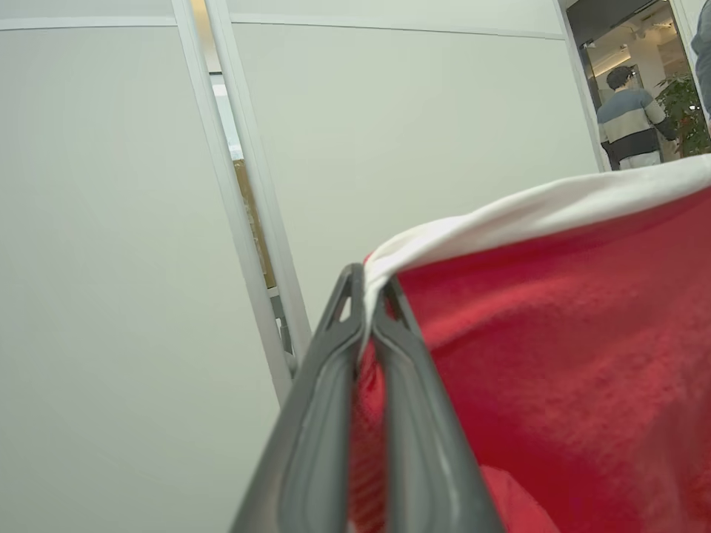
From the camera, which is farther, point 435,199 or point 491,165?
point 491,165

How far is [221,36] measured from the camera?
693mm

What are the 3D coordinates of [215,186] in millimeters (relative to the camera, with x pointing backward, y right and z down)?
(-634, -248, -143)

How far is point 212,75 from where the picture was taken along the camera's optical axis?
679 mm

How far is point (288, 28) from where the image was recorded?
74.4 centimetres

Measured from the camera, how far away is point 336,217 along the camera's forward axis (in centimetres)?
73.5

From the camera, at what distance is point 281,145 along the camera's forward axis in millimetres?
709

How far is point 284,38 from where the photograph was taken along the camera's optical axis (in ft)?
2.424

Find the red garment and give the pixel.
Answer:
[607,356]

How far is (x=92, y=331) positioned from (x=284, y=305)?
11.49 inches

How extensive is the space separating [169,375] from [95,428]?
0.119 meters

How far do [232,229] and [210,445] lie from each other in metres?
0.357

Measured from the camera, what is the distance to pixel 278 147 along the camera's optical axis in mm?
706

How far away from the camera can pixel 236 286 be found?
2.029 feet

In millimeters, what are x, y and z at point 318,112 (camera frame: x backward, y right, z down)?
(-749, -77, -327)

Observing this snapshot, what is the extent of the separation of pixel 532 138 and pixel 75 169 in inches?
41.19

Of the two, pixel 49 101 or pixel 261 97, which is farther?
pixel 261 97

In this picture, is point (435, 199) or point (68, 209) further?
point (435, 199)
